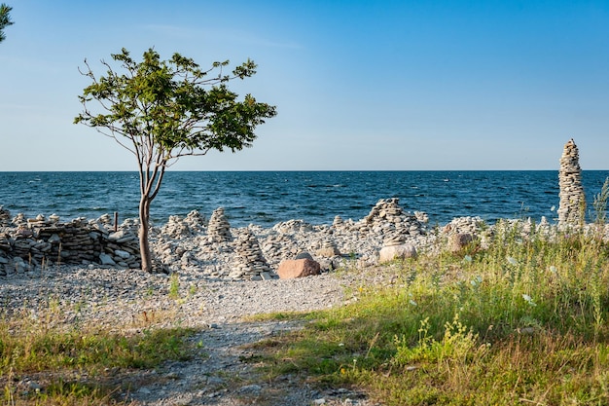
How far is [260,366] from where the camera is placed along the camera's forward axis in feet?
19.4

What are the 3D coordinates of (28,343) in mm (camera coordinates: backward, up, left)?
(-6387, -1849, 3640)

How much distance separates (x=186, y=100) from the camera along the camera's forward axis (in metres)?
13.2

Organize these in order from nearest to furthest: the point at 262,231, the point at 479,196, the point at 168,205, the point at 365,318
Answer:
the point at 365,318 → the point at 262,231 → the point at 168,205 → the point at 479,196

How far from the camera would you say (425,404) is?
475 centimetres

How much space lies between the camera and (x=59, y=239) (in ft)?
49.2

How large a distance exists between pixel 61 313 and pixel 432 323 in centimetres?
747

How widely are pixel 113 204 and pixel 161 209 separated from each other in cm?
705

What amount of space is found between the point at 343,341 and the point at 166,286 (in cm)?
783

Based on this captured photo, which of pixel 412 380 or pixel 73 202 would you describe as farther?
pixel 73 202

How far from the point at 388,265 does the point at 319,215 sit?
95.5ft

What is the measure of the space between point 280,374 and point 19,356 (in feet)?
11.1

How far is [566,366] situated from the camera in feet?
17.5

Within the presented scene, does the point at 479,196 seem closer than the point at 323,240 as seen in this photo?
No

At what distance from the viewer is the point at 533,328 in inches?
252

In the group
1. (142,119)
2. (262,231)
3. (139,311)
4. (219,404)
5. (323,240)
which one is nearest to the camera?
(219,404)

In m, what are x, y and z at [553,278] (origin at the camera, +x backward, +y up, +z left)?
(-8.37, -1.31, -4.30)

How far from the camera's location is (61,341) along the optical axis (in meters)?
6.73

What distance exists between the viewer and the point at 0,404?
4.88 meters

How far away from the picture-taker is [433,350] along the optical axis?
575 cm

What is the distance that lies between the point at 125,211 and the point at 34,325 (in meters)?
37.6

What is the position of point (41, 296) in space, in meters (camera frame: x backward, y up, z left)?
(-11.20, -2.16, 6.09)

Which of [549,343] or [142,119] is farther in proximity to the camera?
[142,119]
